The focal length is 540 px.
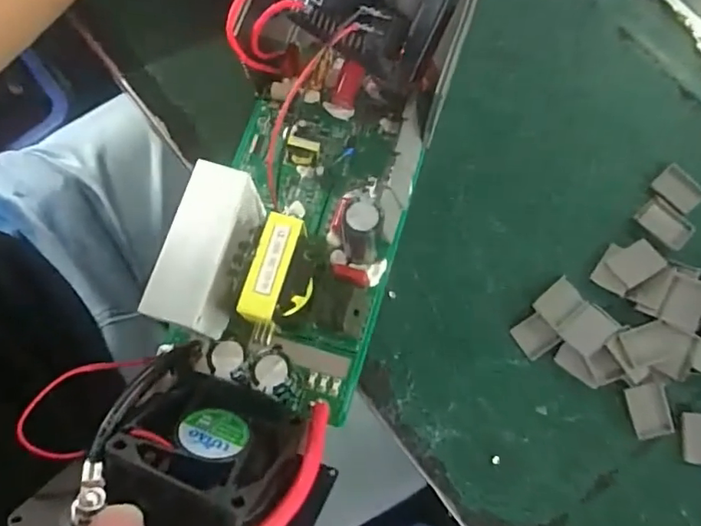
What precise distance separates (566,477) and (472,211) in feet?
0.46

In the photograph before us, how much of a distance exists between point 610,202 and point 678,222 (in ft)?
0.12

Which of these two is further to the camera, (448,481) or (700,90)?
(700,90)

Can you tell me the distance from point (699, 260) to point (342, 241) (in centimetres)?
18.3

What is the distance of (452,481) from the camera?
0.26m

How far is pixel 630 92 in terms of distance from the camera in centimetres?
30.2

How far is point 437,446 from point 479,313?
0.07m

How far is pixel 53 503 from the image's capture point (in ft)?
0.66

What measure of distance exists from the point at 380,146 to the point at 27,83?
0.82 metres

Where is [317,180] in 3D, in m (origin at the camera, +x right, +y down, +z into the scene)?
(-0.017, -0.043, 0.282)

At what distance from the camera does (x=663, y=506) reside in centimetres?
25.6

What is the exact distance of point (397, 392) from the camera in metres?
0.27

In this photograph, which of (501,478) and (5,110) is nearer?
(501,478)

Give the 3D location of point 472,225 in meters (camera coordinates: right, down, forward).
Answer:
(0.066, -0.020, 0.289)

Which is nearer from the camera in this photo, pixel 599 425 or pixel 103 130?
pixel 599 425

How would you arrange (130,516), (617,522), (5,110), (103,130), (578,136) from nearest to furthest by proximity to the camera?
(130,516), (617,522), (578,136), (103,130), (5,110)

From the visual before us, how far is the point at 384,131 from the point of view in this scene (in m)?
0.29

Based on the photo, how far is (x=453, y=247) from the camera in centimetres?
28.7

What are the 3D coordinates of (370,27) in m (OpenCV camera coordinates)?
(0.009, -0.105, 0.239)

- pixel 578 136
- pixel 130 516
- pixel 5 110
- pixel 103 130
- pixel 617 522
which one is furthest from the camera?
pixel 5 110

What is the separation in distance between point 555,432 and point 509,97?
0.18 metres

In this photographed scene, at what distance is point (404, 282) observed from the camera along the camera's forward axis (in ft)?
0.94

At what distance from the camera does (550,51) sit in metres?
0.30
